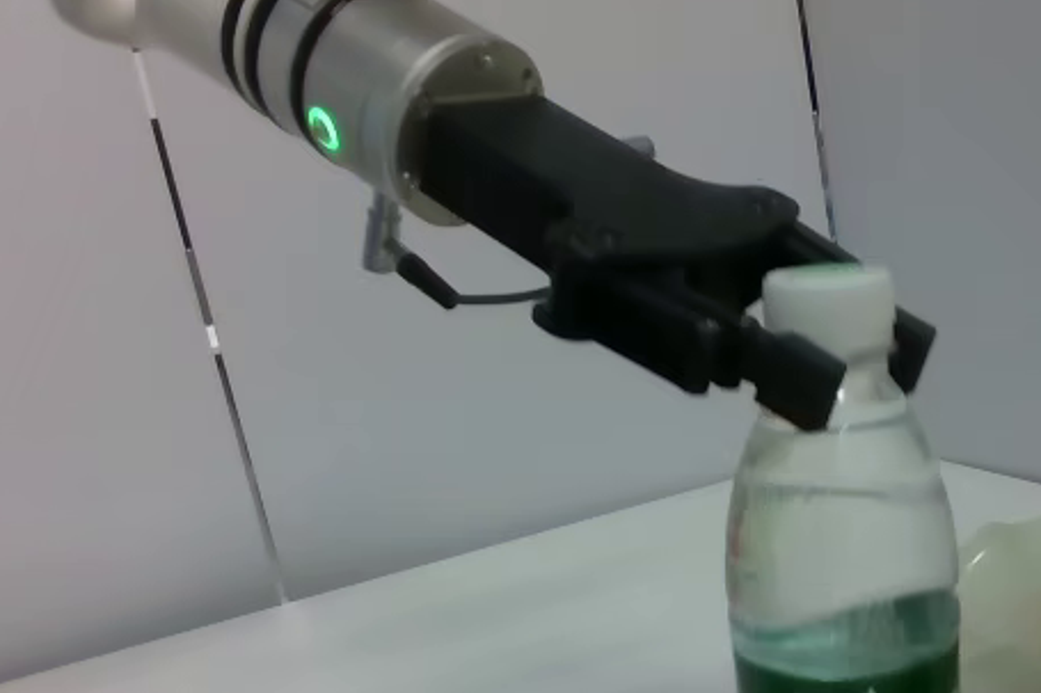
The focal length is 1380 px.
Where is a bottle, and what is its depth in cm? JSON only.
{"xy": [845, 554], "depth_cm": 34.3}
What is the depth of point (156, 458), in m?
0.822
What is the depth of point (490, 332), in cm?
87.6
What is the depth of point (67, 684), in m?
0.761
